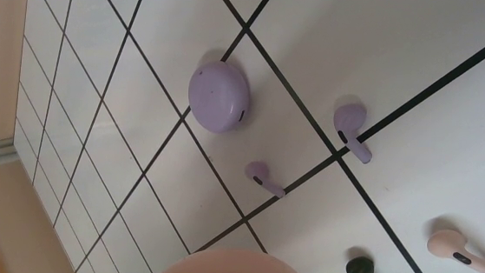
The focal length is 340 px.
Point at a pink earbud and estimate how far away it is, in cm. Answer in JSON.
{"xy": [447, 243], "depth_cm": 16.2}
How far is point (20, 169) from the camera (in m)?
0.764
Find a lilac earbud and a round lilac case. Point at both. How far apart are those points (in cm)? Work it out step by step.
Lilac earbud: at (349, 119), depth ≈ 18.1 cm
Round lilac case: at (218, 87), depth ≈ 22.6 cm
Offset across the image ≈ 7.5 cm
Depth offset = 22.6 - 18.1 = 4.5 cm
Distance = √(offset across the image² + depth offset²) = √(7.5² + 4.5²) = 8.7 cm
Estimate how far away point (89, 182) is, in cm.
48.0
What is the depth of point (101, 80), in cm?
37.3
